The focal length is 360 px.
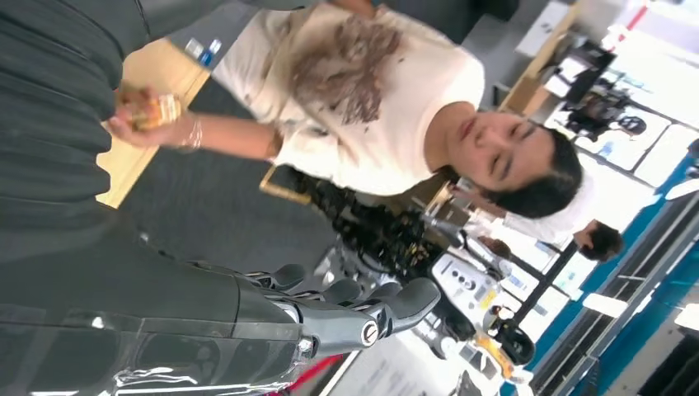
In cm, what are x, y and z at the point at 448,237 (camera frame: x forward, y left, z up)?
(204.2, -57.0, -19.7)

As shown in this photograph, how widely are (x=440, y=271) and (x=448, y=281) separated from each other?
65mm

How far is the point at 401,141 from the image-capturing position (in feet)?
2.498

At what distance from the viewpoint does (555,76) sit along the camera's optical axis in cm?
249.6

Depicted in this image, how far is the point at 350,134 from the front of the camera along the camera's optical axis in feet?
2.551

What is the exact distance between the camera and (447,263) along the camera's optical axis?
1810 mm

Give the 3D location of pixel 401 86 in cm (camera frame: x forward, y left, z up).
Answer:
(74.7, -11.0, 24.6)

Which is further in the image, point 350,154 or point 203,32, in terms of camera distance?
point 350,154

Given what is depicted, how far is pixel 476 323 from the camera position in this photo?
167.8 centimetres

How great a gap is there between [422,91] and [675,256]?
3740 millimetres

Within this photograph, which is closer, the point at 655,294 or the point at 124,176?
the point at 124,176

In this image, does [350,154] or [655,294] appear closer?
[350,154]

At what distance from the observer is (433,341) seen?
1.666 metres

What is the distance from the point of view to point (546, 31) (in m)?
2.253

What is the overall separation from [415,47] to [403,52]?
2.8 centimetres

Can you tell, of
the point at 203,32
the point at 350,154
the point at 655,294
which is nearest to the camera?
the point at 203,32

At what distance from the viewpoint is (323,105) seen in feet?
2.606

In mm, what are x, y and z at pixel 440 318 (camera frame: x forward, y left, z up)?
(1769, -458, -575)

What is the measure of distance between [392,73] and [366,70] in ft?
0.190

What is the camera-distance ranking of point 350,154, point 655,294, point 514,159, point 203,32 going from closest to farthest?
point 203,32 → point 514,159 → point 350,154 → point 655,294

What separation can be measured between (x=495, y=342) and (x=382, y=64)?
150.5cm

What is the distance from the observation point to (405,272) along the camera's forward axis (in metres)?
1.929

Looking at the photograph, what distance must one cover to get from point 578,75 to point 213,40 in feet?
9.012
